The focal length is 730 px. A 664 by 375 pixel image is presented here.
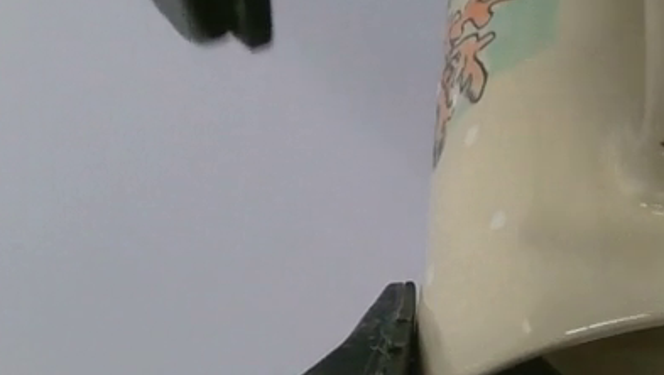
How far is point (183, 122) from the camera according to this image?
0.516 m

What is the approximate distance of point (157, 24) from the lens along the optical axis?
516 mm

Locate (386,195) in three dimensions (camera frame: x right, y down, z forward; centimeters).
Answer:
(4.3, 0.6, 55.3)

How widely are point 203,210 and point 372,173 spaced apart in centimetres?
12.6

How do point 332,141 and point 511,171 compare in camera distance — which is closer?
point 511,171

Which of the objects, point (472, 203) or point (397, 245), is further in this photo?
point (397, 245)

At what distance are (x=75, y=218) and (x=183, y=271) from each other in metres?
0.074

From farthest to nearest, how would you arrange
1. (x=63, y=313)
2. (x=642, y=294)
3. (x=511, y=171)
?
(x=63, y=313)
(x=511, y=171)
(x=642, y=294)

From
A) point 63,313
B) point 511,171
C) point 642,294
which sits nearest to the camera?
point 642,294

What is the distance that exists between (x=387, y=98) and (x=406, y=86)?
0.062 ft

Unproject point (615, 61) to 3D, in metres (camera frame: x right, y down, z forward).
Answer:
(0.047, -0.021, 0.115)

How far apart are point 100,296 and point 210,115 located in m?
0.139

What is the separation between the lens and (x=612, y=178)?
0.104 metres

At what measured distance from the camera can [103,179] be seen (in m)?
0.498

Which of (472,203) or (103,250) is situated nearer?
(472,203)

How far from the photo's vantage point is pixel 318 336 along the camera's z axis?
0.528 metres

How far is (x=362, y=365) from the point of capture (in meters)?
0.098

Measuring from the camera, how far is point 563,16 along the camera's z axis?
0.124 metres

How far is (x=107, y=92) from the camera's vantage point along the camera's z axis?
50.3 cm

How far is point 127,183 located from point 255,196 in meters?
0.083

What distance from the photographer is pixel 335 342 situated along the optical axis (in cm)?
53.1

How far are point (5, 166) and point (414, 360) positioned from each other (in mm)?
425

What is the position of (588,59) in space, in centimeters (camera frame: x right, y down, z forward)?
(4.3, -2.1, 11.7)
